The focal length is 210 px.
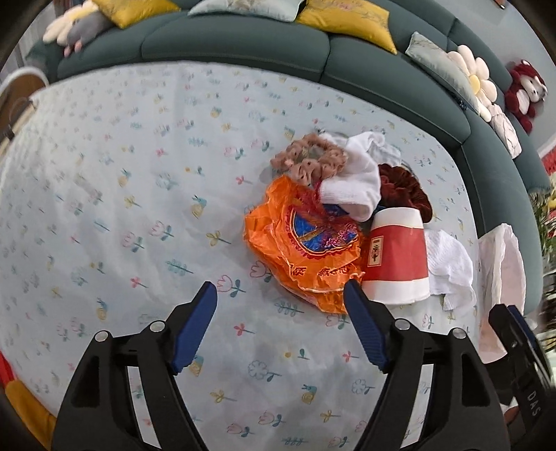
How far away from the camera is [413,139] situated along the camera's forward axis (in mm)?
293

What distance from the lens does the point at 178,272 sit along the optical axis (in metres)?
0.160

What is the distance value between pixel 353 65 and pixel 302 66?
0.172 m

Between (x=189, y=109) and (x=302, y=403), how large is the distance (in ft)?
1.117

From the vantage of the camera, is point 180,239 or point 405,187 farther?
point 405,187

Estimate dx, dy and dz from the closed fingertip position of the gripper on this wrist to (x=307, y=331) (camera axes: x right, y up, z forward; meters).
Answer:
(0.024, -0.053, 0.031)

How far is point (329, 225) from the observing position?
0.190m

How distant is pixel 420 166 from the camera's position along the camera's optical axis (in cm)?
26.9

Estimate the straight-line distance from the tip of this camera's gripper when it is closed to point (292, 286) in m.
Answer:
0.030

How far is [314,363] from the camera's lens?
0.151m

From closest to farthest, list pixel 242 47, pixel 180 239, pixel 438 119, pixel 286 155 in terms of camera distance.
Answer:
pixel 180 239 < pixel 286 155 < pixel 242 47 < pixel 438 119

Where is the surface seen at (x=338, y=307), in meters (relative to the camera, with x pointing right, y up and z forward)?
(0.048, -0.066, 0.157)

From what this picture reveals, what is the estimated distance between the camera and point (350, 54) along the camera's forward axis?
1.721ft

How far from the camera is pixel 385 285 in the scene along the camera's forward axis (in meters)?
0.152

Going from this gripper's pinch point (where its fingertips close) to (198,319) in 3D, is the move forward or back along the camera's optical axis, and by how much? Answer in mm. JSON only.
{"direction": "back", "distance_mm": 44}

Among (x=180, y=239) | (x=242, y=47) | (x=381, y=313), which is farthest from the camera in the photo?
(x=242, y=47)

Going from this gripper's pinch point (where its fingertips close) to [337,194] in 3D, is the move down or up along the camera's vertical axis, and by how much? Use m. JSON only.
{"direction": "up", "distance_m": 0.060}

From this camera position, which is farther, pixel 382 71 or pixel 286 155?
pixel 382 71

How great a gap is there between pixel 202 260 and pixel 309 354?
11.9 cm

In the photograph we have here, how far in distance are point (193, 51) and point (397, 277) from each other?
0.824 metres

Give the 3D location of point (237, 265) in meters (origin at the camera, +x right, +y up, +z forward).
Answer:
(-0.034, -0.032, 0.172)

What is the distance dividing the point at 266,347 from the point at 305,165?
0.153 meters

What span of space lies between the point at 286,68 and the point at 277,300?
0.699 m

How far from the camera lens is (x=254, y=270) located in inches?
6.81

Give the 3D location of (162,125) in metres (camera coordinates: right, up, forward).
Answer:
(-0.141, 0.122, 0.211)

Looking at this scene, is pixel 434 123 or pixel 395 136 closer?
pixel 395 136

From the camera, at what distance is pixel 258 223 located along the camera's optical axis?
0.164 metres
